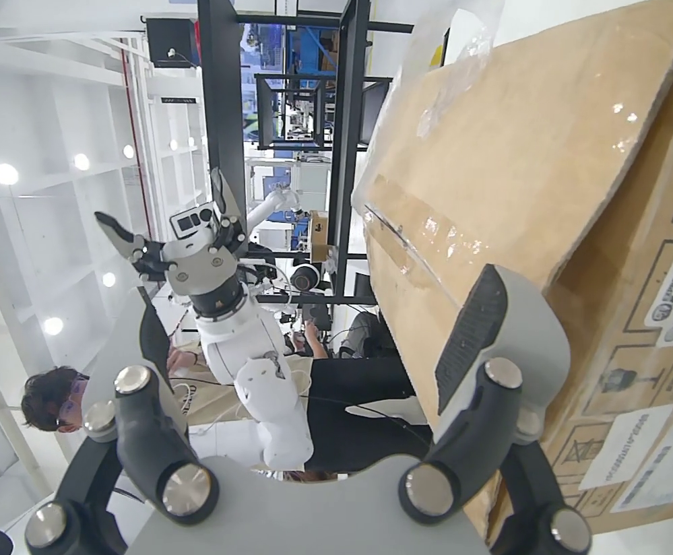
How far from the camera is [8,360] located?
289.7cm

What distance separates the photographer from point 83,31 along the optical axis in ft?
8.48

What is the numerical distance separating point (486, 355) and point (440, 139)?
144 mm

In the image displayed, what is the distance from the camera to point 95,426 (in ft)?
0.24

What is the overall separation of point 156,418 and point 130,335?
3.2 centimetres

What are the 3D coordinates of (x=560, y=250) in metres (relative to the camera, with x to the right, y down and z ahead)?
(0.069, -0.008, 0.101)

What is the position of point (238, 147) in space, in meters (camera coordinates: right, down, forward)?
(-0.298, -0.390, 0.947)

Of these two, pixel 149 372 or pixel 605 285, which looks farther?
pixel 605 285

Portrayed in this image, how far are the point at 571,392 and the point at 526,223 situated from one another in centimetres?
6.9

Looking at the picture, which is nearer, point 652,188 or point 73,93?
point 652,188

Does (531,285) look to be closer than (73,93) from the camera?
Yes

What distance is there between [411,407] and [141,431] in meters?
1.08

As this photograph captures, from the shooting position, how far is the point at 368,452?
94.4cm

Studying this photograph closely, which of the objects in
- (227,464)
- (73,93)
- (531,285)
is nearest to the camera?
(227,464)

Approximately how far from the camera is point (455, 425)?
0.233 feet

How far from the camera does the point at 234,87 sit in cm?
86.8

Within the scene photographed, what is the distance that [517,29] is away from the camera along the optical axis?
35.5cm

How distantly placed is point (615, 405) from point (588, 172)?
98mm

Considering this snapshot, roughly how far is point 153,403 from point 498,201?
0.13 metres

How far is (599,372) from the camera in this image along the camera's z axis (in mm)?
123

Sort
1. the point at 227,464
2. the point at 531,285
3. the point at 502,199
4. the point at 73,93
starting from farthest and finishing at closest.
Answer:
the point at 73,93, the point at 502,199, the point at 531,285, the point at 227,464

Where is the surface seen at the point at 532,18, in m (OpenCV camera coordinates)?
(0.222, -0.290, 0.329)

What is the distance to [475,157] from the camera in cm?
14.5
